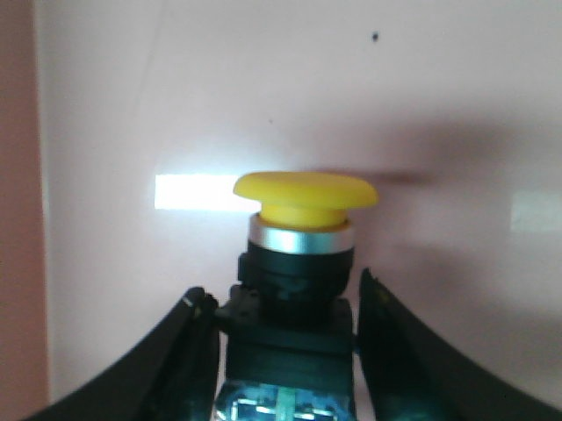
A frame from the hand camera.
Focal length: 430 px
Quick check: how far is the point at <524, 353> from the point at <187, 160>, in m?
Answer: Roughly 0.144 m in a straight line.
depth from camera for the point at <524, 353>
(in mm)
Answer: 158 mm or so.
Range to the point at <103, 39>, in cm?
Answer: I'd estimate 16.8 cm.
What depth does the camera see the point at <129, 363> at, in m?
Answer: I'd say 0.076 m.
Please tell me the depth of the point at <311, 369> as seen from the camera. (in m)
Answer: 0.096 m.
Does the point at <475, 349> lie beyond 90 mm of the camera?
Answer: yes
